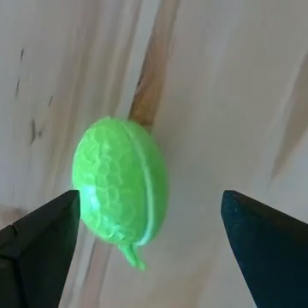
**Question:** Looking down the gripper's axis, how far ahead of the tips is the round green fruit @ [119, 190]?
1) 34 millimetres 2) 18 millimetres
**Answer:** 2)

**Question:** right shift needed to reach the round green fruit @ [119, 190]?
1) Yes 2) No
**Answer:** 2)

